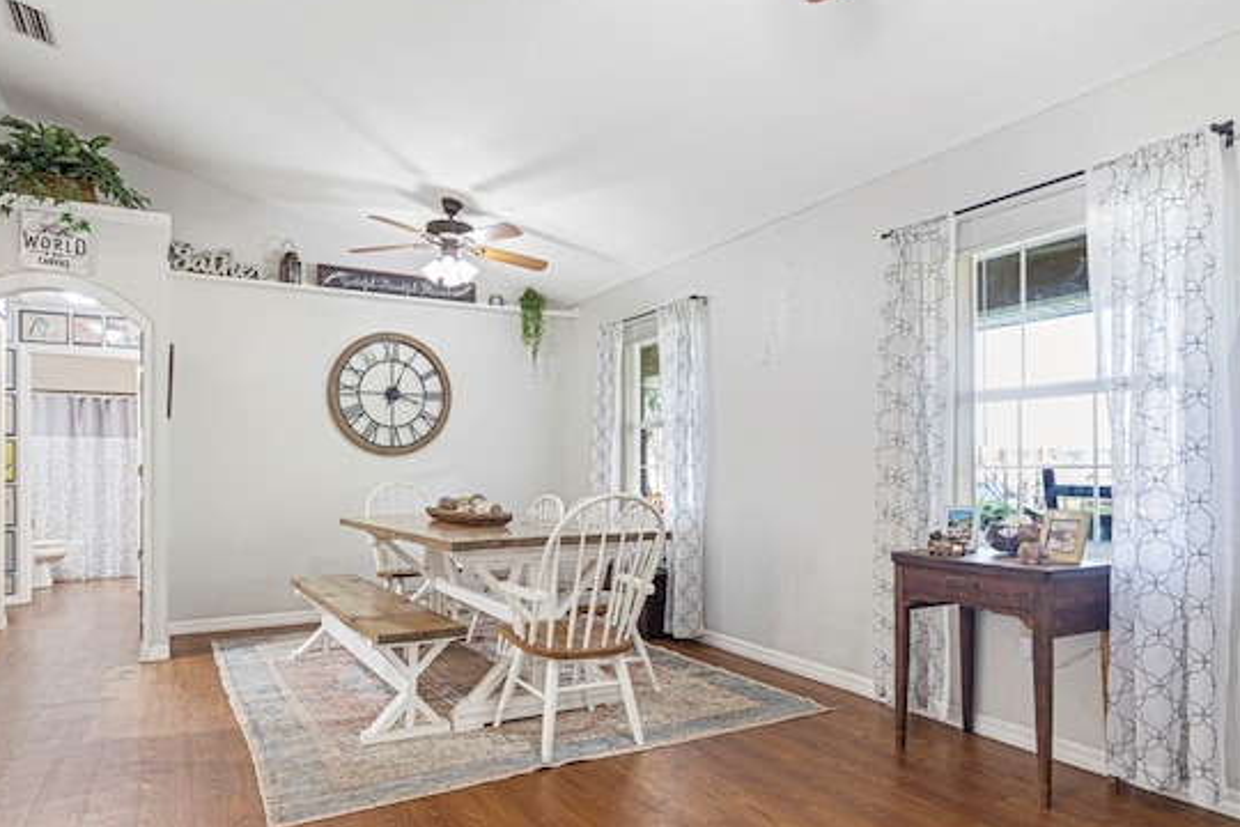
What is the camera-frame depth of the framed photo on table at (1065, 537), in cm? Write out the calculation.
Opposite edges: (1066, 510), (1066, 564)
Actual span across the line of sight ≈ 19.2 cm
Apparent span = 564 - 510 = 54 px
Focal length ≈ 760 px
Depth = focal length * actual span / apparent span = 760 * 19.2 / 54 = 270.2 cm
